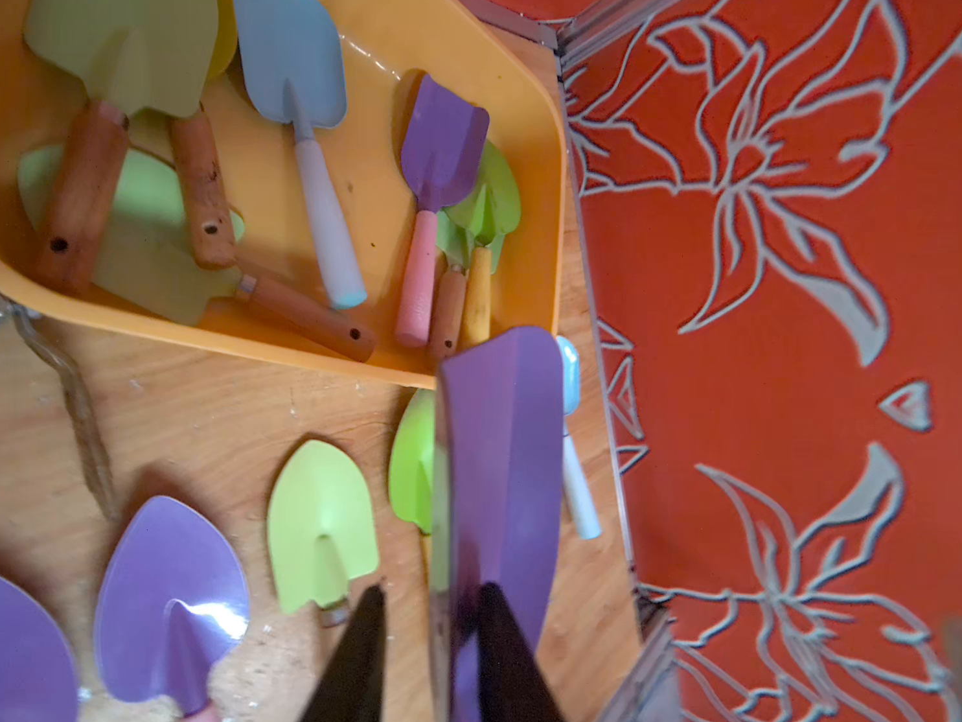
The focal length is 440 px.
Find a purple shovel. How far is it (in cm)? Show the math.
Pixel: (447, 130)
Opposite edges: (395, 330), (457, 96)
Size in the image = sqrt((457 - 395)**2 + (330 - 96)**2) = 242 px
Actual size ~ 19.0 cm
Distance = focal length * actual size / size in the image = 440 * 19.0 / 242 = 34.5 cm
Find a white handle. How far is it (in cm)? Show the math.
Pixel: (335, 249)
Opposite edges: (302, 140), (350, 307)
Size in the image = sqrt((350 - 302)**2 + (307 - 140)**2) = 174 px
Actual size ~ 10.6 cm
Distance = focal length * actual size / size in the image = 440 * 10.6 / 174 = 26.8 cm
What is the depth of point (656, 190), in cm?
53.0
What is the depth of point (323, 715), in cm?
6.2
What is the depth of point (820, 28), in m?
0.400
